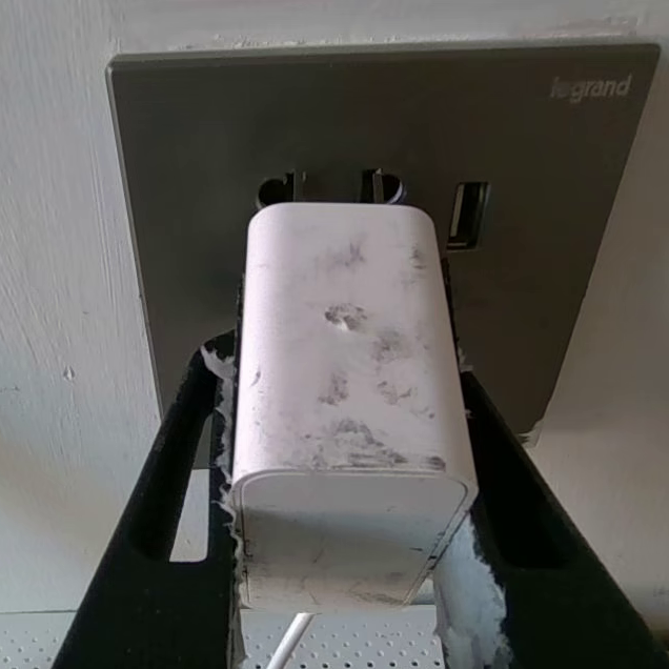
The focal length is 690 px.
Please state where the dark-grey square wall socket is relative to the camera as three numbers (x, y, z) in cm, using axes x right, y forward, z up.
(3.6, 11.2, 4.2)

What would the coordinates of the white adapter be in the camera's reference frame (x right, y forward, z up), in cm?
(1.0, 8.5, -0.7)

